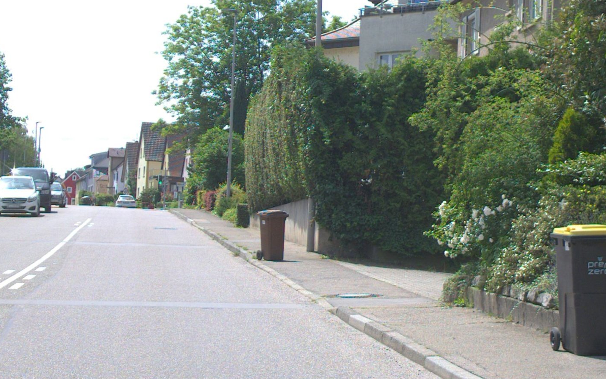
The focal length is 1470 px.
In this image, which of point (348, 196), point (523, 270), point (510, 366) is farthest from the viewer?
point (348, 196)

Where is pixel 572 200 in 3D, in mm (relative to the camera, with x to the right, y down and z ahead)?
(2920, 122, 16054)

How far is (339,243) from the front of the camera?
3016cm

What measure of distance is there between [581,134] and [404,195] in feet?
44.7

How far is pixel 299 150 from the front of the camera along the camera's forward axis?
106 feet

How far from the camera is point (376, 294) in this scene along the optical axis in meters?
20.2

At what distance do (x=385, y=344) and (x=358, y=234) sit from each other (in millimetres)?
15137

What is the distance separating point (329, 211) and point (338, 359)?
17028 mm

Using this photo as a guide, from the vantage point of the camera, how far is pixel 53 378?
454 inches

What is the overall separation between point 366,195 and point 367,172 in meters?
0.50

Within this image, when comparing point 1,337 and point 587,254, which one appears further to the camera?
point 1,337

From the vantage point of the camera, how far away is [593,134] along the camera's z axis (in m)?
16.4

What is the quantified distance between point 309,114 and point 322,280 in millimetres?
7699

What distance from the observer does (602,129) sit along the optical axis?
1649 centimetres

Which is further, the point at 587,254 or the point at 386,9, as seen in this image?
the point at 386,9

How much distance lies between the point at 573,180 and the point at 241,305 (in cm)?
472

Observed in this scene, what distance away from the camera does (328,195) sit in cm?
2994

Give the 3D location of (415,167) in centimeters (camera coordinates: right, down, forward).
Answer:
(226, -43, 2968)

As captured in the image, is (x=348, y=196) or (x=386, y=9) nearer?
(x=348, y=196)

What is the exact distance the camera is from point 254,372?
12089 mm

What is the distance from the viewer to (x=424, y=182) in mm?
29502

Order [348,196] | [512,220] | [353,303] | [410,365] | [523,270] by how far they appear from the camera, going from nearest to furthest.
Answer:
[410,365] → [523,270] → [512,220] → [353,303] → [348,196]

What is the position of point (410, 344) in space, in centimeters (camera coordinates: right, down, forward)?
(99, 141, 1349)
